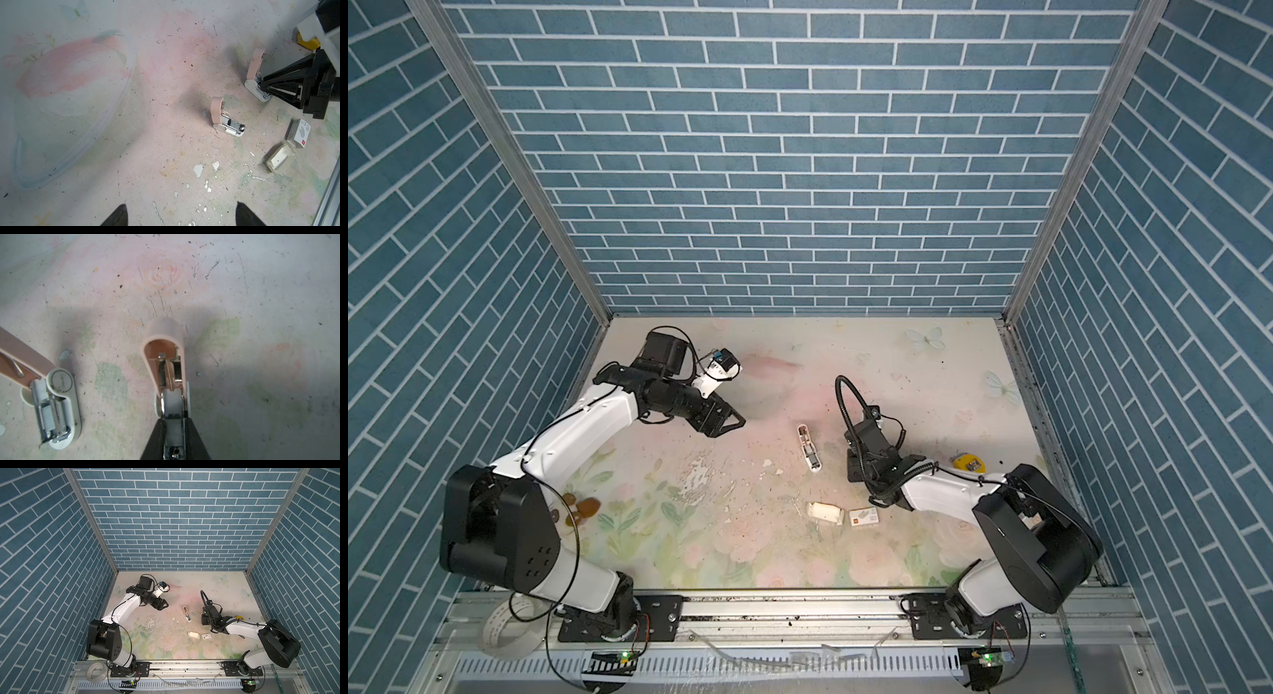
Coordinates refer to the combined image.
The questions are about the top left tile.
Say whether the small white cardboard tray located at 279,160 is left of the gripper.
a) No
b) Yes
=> a)
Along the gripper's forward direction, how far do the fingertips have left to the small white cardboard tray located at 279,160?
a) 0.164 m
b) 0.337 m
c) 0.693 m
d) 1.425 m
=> a)
